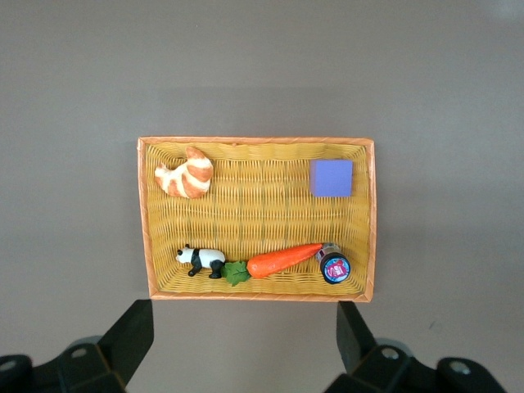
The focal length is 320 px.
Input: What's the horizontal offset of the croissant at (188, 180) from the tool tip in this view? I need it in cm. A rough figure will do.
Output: 12 cm left
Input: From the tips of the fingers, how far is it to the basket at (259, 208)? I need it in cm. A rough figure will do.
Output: 44 cm
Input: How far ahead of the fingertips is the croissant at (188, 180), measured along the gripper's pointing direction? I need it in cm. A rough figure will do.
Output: 39 cm
